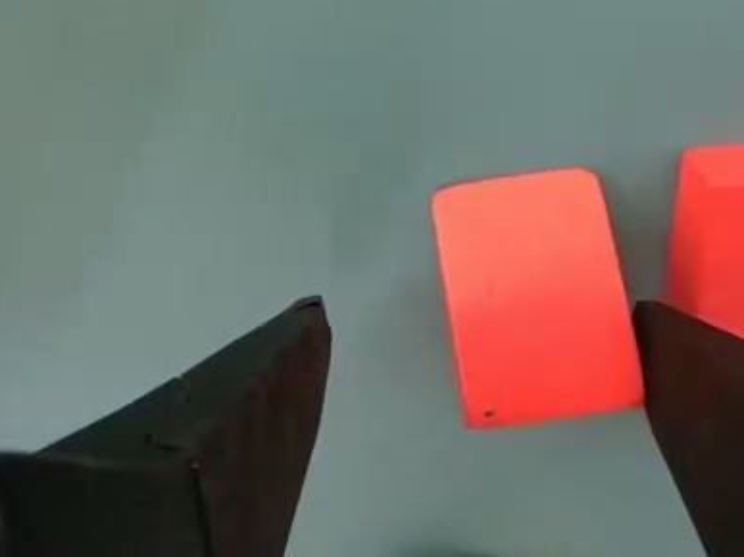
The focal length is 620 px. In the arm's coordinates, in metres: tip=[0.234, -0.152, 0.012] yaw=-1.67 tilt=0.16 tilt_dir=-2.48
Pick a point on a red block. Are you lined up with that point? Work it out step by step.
Red block: at (539, 308)
Going straight down, the gripper lands at: (484, 325)
Error right in the picture ≈ 0.007 m
Error up in the picture ≈ 0.009 m
Picture right, in the arm's axes = (cos(yaw), sin(yaw)) = (cos(-1.67), sin(-1.67)) = (-0.099, -0.995)
Picture up, in the arm's axes = (-sin(yaw), cos(yaw)) = (0.995, -0.099)
Move = error right · picture right + error up · picture up = 0.007 · (-0.099, -0.995) + 0.009 · (0.995, -0.099) = (0.008, -0.008) m
Target = tip + move = (0.234, -0.152) + (0.008, -0.008) = (0.242, -0.160) m
Distance to move = √(0.008² + (-0.008)²) = 0.011 m
Lined up (within 0.02 m)? 0.011 < 0.02, so yes
